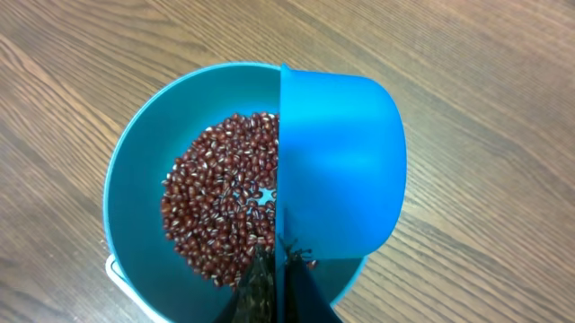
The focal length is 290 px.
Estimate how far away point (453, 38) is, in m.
0.288
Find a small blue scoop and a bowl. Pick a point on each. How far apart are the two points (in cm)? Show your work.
Small blue scoop: at (342, 170), depth ≈ 9.8 cm
Bowl: at (228, 88), depth ≈ 20.9 cm
Offset in the image plane ≈ 8.1 cm
Depth offset = 20.9 − 9.8 = 11.1 cm
Straight-line distance = √(offset in the image plane² + depth offset²) = √(8.1² + 11.1²) = 13.7 cm
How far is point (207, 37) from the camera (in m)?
0.303
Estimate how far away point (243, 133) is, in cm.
23.3
